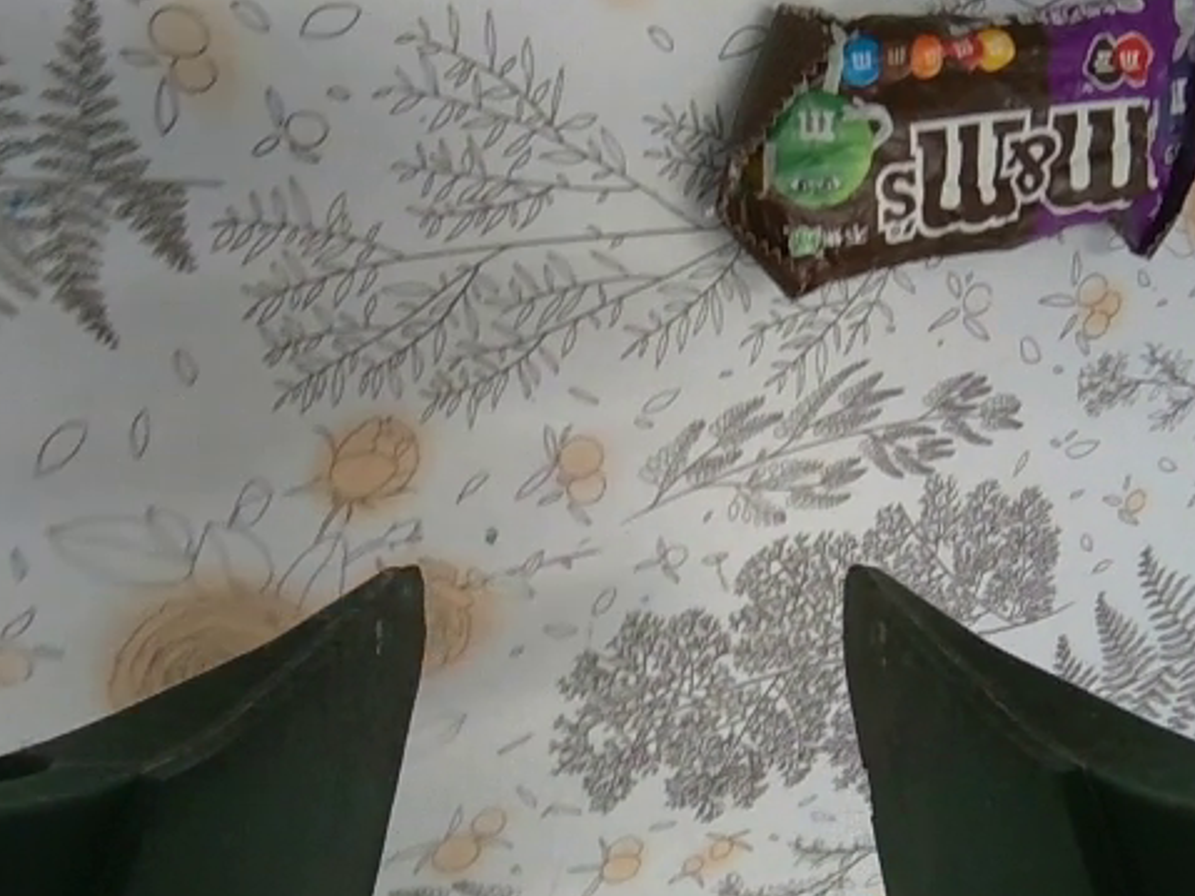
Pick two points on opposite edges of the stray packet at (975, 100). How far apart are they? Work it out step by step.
Actual size ≈ 4.6 cm
Opposite edges: (969, 18), (986, 247)
Apparent size = √((986 − 969)² + (247 − 18)²) = 230 px
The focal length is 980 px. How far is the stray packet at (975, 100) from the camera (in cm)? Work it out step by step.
Depth = focal length × actual size ÷ apparent size = 980 × 4.6 ÷ 230 = 19.6 cm
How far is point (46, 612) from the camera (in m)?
0.187
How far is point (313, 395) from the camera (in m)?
0.190
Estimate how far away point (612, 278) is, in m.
0.204
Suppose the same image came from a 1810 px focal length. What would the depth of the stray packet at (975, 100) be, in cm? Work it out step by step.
Depth = focal length × actual size ÷ apparent size = 1810 × 4.6 ÷ 230 = 36.2 cm
